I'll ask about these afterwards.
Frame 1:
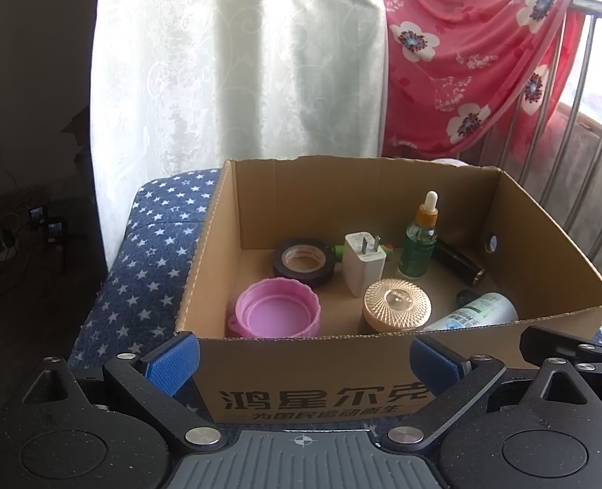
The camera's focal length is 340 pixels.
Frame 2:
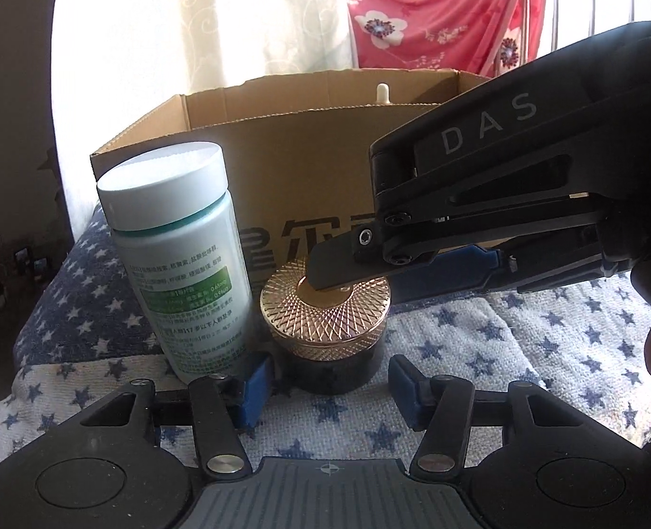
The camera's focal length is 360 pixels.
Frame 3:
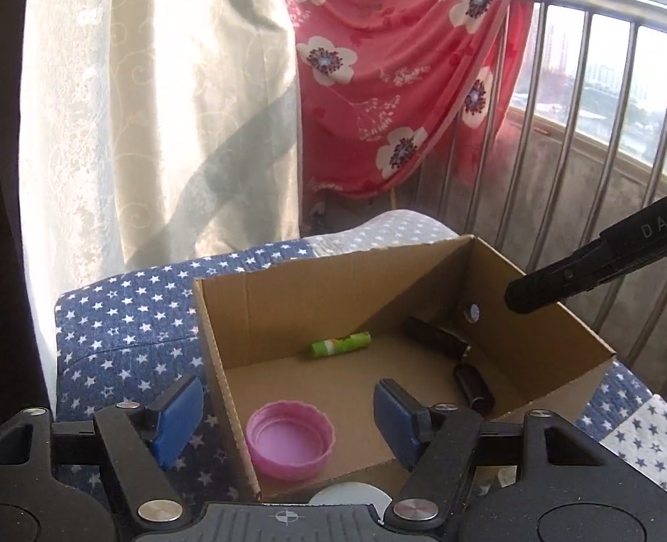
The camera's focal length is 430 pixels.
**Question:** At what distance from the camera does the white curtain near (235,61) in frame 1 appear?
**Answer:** 81 centimetres

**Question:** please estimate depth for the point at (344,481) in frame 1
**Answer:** 5 centimetres

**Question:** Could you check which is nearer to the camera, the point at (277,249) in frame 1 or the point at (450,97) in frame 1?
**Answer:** the point at (277,249) in frame 1

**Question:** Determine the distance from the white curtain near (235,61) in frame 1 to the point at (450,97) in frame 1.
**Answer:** 88 centimetres

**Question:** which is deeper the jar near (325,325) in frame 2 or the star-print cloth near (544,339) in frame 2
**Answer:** the star-print cloth

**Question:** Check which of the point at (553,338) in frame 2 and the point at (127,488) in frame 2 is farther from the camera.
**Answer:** the point at (553,338) in frame 2

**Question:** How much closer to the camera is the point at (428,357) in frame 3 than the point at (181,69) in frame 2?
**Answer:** 39 centimetres

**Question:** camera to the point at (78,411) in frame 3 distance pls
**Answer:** 34 centimetres

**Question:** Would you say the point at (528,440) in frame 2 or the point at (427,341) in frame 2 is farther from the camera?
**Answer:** the point at (427,341) in frame 2

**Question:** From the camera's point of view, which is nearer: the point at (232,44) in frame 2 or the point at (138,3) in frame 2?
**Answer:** the point at (138,3) in frame 2

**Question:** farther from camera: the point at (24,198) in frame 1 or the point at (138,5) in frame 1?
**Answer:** the point at (24,198) in frame 1

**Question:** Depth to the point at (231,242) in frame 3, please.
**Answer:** 131 centimetres

